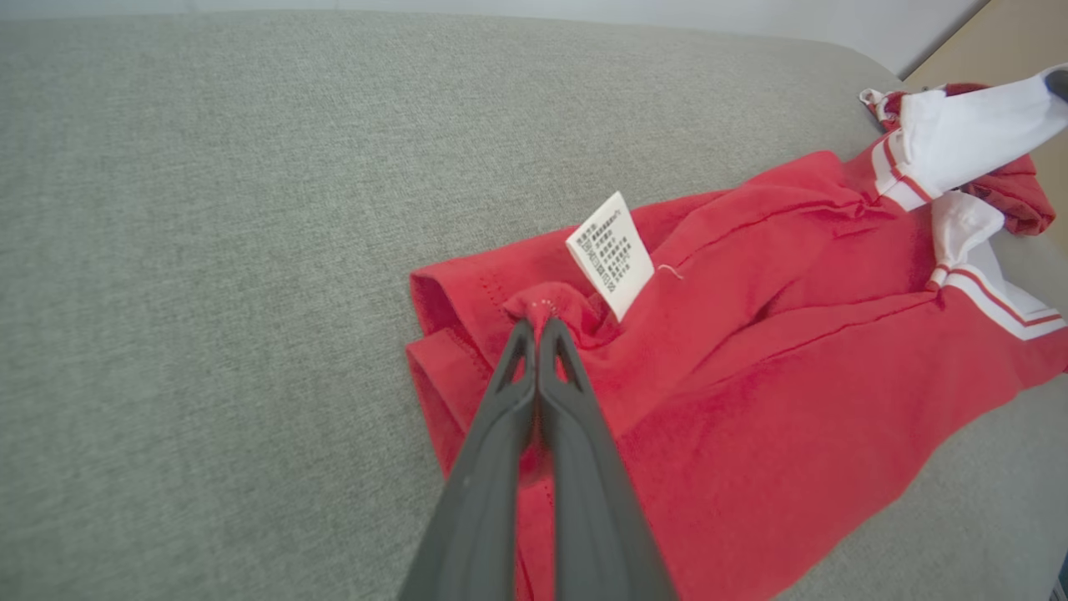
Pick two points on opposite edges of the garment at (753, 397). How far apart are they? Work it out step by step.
Physical size: about 15.1 cm
Opposite edges: (684, 198), (811, 563)
Apparent size = sqrt((811 - 684)^2 + (563 - 198)^2) = 386 px
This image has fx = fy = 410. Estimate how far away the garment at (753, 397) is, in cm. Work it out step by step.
Depth = focal length * physical size / apparent size = 410 * 15.1 / 386 = 16.0 cm
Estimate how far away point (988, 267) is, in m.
0.220
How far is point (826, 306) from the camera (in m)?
0.189
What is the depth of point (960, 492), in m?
0.189
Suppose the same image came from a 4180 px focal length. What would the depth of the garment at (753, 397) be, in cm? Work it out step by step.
Depth = focal length * physical size / apparent size = 4180 * 15.1 / 386 = 163.5 cm
